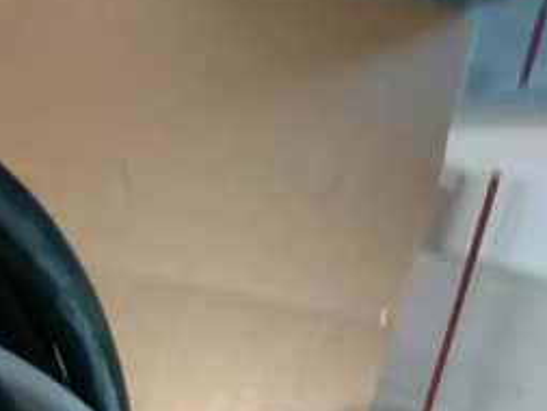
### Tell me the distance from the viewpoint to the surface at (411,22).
about 957 millimeters

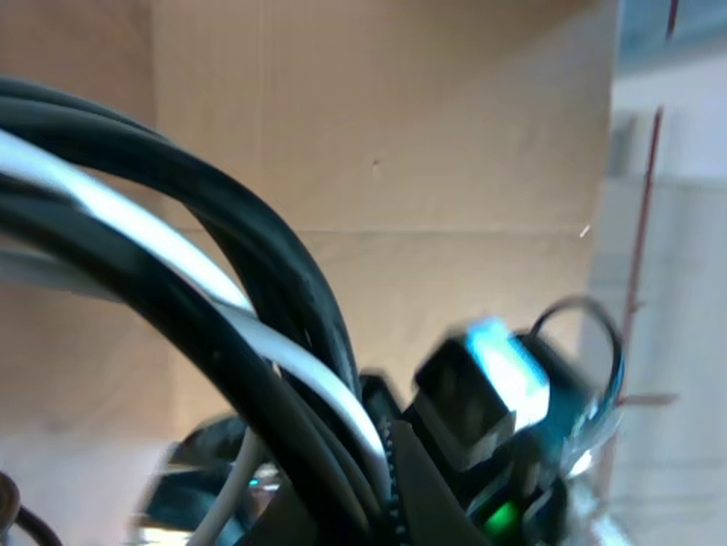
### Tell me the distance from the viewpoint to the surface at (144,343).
about 757 millimeters

